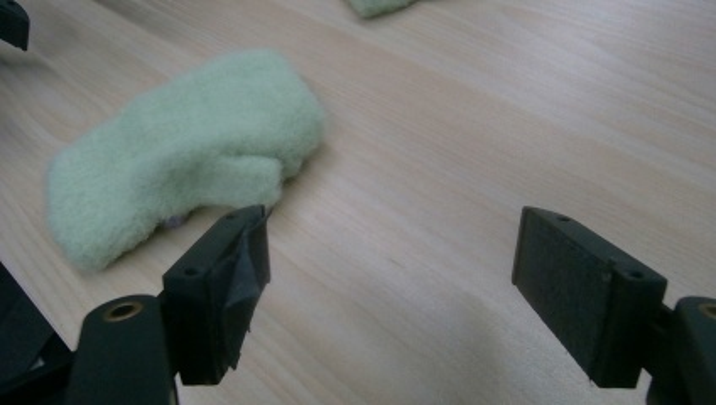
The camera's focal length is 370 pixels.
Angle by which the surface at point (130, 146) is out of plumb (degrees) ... 76 degrees
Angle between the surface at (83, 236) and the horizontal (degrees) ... 31 degrees
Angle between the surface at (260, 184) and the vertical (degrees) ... 32 degrees
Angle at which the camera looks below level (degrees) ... 60 degrees
